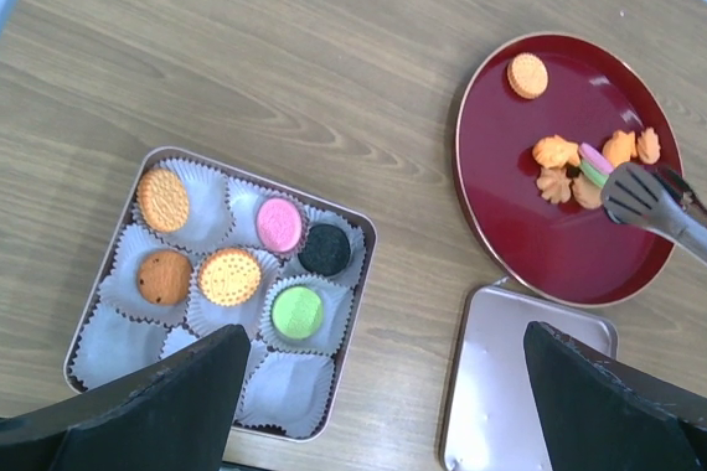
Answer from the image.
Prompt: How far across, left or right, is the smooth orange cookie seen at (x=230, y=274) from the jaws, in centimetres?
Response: 12.2 cm left

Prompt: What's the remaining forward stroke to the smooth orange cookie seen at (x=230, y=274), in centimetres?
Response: 16.1 cm

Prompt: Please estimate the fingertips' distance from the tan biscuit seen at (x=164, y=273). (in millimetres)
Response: 285 mm

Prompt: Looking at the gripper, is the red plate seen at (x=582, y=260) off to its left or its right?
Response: right

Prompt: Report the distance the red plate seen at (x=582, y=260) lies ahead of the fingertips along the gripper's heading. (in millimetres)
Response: 268 mm

